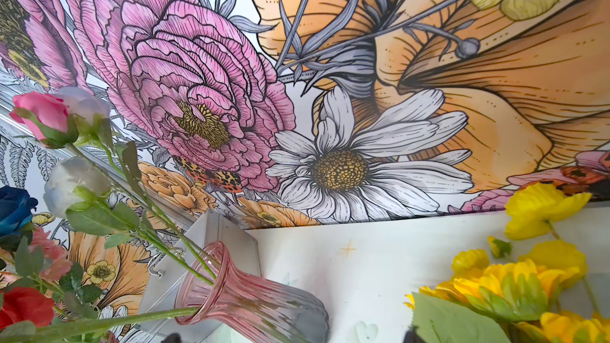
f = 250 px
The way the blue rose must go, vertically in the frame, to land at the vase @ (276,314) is down.
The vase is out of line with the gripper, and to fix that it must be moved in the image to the right.
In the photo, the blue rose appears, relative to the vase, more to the left.
